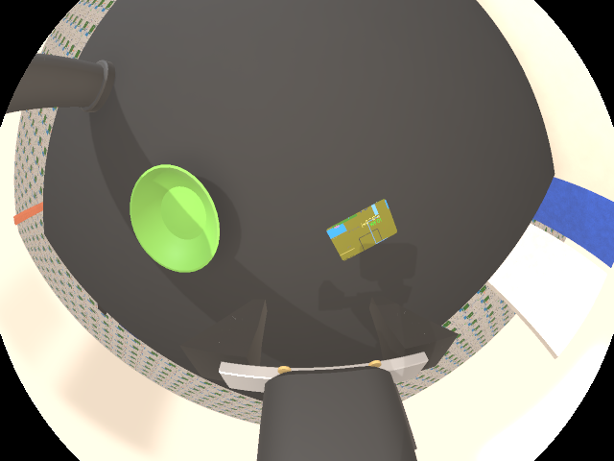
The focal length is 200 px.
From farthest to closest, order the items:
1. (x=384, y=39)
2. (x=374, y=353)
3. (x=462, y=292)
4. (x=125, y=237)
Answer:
(x=374, y=353) → (x=462, y=292) → (x=125, y=237) → (x=384, y=39)

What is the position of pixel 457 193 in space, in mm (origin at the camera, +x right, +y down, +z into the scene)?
(224, -55, 240)

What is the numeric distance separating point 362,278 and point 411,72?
296mm

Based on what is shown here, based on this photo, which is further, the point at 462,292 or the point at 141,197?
the point at 462,292

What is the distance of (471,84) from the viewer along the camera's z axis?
0.172 metres

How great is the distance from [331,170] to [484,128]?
0.266m

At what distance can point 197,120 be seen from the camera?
191 mm

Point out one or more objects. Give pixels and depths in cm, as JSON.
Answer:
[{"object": "card", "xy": [363, 230], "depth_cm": 25.4}, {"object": "bowl", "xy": [175, 218], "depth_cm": 23.2}]

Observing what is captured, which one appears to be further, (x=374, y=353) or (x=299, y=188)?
(x=374, y=353)

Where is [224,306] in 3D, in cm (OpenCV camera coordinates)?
(-13.7, 12.6, 29.8)

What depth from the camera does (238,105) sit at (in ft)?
0.620

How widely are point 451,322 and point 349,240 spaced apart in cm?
241.4

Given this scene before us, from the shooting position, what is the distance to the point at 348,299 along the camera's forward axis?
30.0 cm

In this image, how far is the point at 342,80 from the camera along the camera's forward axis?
0.182m

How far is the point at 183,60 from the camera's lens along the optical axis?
0.155 m

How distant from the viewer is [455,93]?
182 mm

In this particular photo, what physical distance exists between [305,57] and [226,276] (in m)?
0.306

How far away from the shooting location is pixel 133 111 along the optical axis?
0.171 metres
